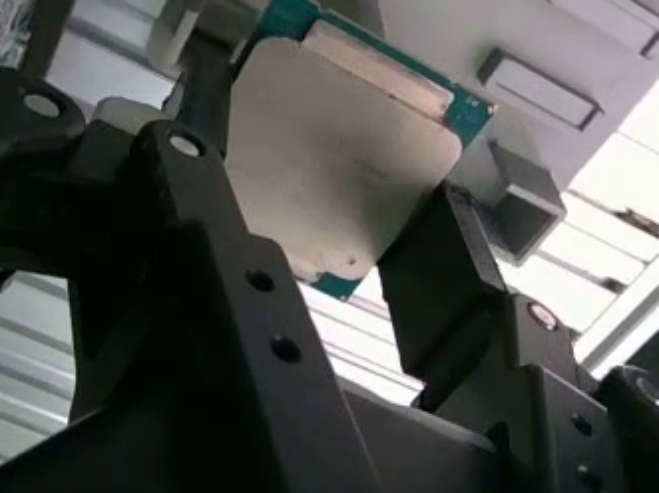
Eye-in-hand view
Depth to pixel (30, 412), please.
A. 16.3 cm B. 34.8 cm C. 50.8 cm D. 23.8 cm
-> C.
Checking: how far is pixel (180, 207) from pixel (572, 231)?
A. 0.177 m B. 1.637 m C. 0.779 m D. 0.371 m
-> D.
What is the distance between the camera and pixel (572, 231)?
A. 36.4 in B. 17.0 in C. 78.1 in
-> B.
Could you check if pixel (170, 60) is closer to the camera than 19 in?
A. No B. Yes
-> B.
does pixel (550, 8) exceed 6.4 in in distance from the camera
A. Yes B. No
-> A.
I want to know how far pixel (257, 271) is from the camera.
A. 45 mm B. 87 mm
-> B.
